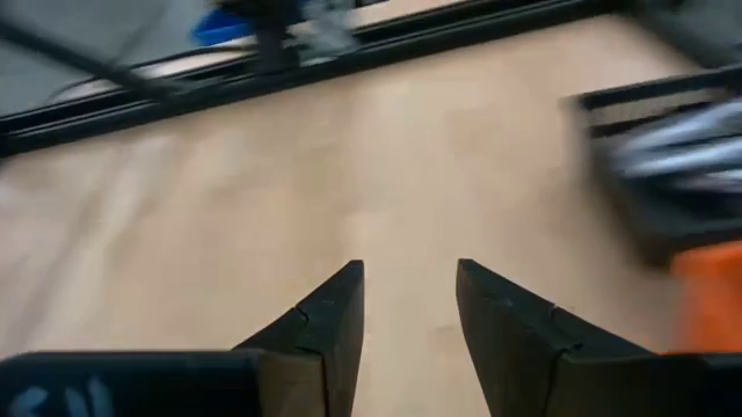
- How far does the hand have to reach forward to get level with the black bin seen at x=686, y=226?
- 5.7 cm.
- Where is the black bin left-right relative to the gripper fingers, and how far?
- Right 13.0 cm.
